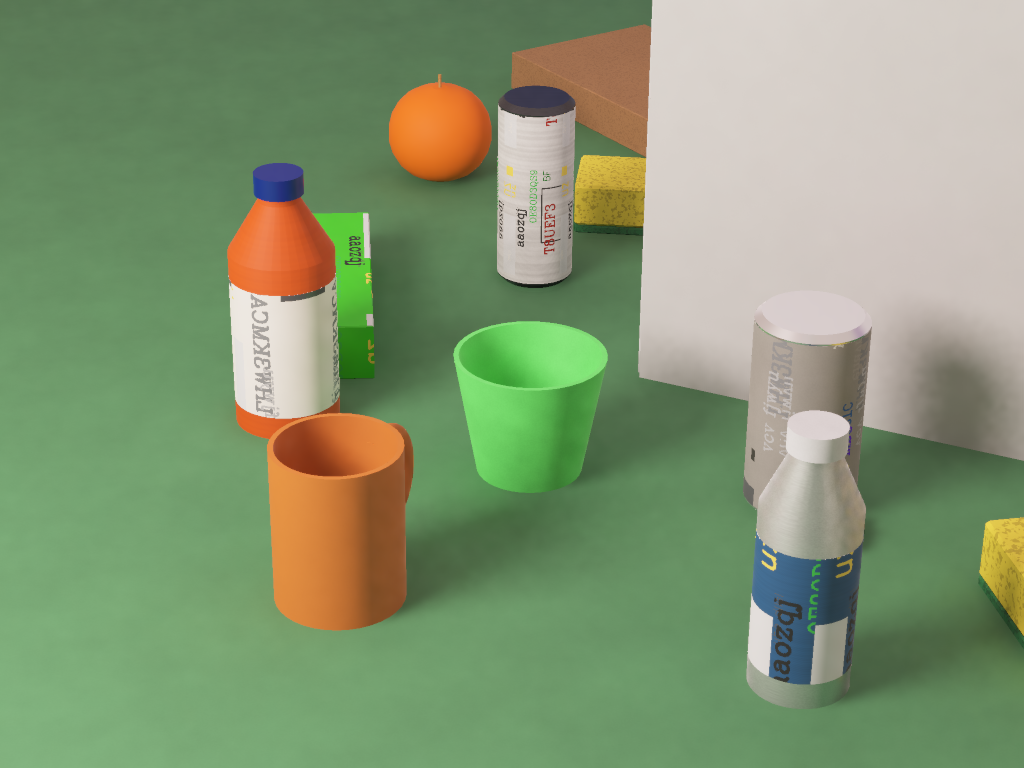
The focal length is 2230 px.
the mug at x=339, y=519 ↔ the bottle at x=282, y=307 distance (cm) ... 22
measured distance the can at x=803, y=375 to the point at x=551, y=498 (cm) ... 17
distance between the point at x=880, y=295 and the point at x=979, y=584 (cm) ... 21
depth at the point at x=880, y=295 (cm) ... 135
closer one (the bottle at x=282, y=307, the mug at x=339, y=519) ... mug
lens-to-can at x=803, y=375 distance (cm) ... 124
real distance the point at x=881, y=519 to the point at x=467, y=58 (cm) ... 84
